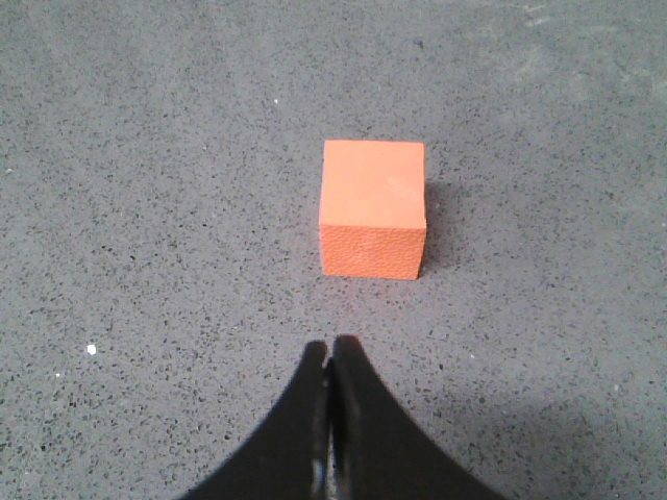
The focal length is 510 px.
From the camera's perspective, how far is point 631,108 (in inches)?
15.72

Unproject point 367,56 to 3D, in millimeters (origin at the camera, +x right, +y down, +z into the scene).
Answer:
(32, -155, 441)

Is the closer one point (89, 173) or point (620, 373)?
point (620, 373)

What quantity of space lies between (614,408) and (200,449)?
22.0 centimetres

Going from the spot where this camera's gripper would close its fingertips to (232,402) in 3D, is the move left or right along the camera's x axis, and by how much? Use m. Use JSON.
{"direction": "left", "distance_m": 0.056}

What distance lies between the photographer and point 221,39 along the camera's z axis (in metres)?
0.46

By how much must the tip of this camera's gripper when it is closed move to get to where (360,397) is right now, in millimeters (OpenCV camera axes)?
(2, -5, -30)

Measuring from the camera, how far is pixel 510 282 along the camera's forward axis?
319mm

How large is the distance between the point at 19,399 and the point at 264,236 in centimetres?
16.6

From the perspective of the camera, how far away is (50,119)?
0.41 metres

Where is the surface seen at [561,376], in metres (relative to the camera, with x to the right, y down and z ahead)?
(0.128, 0.077, 0.287)

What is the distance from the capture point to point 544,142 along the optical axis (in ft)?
1.25

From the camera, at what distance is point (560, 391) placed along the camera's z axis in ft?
0.93

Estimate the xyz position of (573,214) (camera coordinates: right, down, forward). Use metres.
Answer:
(0.163, -0.016, 0.346)

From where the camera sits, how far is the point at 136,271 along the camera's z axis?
32.8 centimetres

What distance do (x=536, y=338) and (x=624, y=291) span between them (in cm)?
6.7

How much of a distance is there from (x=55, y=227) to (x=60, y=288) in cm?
4.9

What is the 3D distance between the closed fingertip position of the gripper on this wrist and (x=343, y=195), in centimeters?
17.6

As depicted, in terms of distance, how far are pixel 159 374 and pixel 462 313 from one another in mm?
179

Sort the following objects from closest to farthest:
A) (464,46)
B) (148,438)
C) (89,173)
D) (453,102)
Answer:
1. (148,438)
2. (89,173)
3. (453,102)
4. (464,46)

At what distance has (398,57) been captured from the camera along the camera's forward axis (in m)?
0.44

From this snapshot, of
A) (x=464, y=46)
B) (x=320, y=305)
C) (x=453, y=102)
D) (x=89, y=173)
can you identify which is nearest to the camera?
(x=320, y=305)

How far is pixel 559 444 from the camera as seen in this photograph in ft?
0.88

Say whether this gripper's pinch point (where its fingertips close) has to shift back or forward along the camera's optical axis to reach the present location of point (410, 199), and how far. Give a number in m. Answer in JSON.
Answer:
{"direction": "forward", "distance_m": 0.165}

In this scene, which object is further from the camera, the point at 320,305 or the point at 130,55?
the point at 130,55

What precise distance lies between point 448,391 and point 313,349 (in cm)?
20.0

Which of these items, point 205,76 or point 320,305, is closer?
point 320,305
